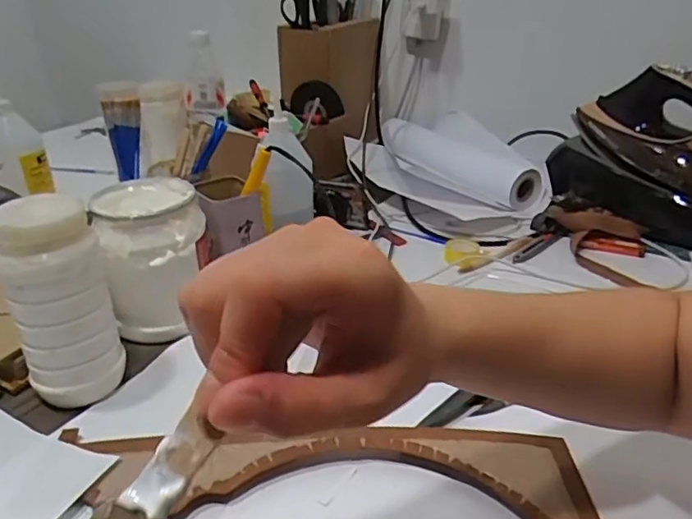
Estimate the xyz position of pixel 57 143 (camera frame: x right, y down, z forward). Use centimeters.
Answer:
(-73.2, -29.4, 144.4)

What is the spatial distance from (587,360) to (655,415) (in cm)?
7.9

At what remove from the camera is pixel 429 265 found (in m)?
0.793

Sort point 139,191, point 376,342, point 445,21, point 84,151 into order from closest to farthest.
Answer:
1. point 376,342
2. point 139,191
3. point 445,21
4. point 84,151

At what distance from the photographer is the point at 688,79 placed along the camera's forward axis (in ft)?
2.652

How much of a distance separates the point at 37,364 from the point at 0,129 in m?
0.500

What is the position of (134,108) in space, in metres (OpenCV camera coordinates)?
(-0.327, -0.232, 0.879)

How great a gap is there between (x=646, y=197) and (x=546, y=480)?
591mm

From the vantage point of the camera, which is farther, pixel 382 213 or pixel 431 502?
pixel 382 213

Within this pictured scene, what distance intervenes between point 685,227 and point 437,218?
33.9cm

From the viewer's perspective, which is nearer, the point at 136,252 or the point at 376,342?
the point at 376,342

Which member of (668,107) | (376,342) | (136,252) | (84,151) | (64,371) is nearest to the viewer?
(376,342)

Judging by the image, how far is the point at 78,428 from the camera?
48.6 cm

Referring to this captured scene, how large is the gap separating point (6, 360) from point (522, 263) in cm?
58.6

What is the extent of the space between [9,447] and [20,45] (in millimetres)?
1758

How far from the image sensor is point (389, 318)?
20.1cm

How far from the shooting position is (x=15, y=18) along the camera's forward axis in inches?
69.13

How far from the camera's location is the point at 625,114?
868mm

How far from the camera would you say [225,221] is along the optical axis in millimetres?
666

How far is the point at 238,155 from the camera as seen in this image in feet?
3.243

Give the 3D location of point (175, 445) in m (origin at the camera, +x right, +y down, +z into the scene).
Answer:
(-0.054, 0.059, 0.180)

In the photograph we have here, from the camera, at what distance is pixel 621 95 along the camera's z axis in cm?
85.2

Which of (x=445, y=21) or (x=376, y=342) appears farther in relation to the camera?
(x=445, y=21)
